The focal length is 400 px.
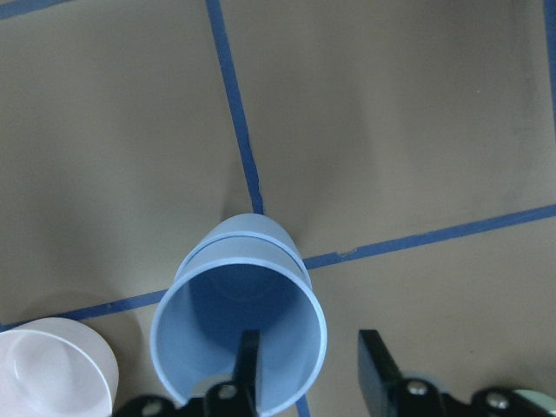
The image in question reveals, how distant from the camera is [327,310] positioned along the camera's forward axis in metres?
0.336

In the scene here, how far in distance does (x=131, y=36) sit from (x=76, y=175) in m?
0.114

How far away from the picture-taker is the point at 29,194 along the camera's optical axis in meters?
0.313

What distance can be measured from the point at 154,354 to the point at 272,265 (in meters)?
0.065

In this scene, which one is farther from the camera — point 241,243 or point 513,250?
point 513,250

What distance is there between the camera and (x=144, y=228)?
31.9cm

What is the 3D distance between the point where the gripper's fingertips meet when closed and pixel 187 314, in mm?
91

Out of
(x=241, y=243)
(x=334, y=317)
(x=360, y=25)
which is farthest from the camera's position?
(x=334, y=317)

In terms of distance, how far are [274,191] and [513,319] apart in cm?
23.1

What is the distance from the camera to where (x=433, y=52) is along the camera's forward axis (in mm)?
298

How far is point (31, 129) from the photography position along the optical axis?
303 millimetres

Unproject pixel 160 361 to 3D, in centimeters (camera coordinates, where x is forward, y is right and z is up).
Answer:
(17.8, -5.4, -6.9)

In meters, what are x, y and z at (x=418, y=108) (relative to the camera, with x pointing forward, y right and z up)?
(0.305, 0.103, 0.074)

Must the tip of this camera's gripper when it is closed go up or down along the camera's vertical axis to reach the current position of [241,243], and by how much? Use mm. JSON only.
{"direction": "up", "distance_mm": 42}

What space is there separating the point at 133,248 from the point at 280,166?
0.135 m

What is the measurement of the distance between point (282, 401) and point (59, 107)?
0.262m

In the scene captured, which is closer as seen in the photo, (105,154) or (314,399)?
(105,154)

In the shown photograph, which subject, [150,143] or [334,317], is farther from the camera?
[334,317]

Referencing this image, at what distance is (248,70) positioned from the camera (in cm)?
29.8

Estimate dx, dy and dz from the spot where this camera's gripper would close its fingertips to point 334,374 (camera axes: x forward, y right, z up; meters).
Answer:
(0.187, 0.034, -0.086)

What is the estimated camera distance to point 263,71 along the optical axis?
0.979 feet

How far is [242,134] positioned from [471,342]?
0.260 m

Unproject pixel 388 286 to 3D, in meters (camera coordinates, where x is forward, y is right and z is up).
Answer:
(0.332, 0.087, -0.067)

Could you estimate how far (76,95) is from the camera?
299 mm

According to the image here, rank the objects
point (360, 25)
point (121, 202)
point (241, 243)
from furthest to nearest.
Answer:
point (121, 202) → point (360, 25) → point (241, 243)

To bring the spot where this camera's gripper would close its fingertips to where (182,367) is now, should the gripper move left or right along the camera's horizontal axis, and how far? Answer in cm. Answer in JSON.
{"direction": "left", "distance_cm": 5.9}

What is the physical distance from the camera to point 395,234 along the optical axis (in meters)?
0.324
